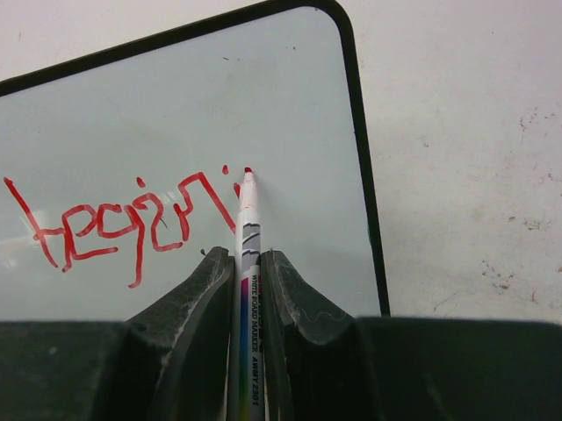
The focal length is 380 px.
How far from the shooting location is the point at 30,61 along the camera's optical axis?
0.441m

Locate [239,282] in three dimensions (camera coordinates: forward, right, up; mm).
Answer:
(124, -14, -24)

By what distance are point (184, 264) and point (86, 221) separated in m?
0.056

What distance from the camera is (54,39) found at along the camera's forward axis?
449mm

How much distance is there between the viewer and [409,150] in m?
0.330

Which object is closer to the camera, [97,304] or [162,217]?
[162,217]

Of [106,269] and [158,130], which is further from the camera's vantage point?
[106,269]

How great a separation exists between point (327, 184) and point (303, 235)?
3.1cm

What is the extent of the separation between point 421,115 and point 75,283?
0.301 m

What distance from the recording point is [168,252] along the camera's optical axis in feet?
0.666

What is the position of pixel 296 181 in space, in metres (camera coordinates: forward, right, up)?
(0.190, 0.007, 0.015)

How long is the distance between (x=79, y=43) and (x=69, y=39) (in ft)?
0.055

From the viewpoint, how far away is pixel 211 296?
0.296ft

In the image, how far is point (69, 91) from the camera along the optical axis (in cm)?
16.2

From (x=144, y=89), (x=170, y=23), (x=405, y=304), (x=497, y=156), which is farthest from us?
(x=170, y=23)

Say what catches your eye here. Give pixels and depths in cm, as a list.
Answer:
- white marker (245, 238): 14.5 cm

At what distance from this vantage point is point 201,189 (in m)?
0.188

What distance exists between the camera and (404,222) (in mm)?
306
